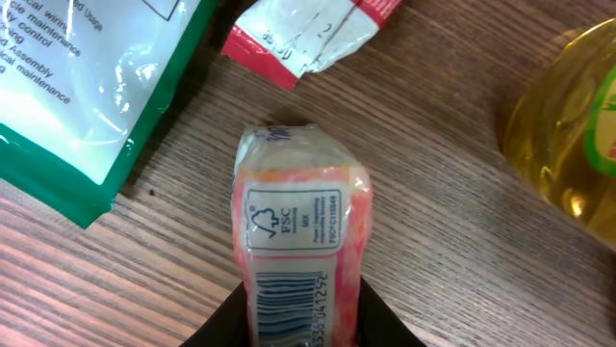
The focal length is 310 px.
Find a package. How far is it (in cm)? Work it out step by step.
Location: (302, 189)
Opposite edges: (234, 236), (368, 236)
Apparent span = 368 - 234 = 134 px
Actual span: about 2.7 cm
Depth = focal length * actual span / apparent span = 310 * 2.7 / 134 = 6.2 cm
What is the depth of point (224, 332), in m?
0.060
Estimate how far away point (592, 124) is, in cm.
6.9
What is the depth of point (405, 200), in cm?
10.9
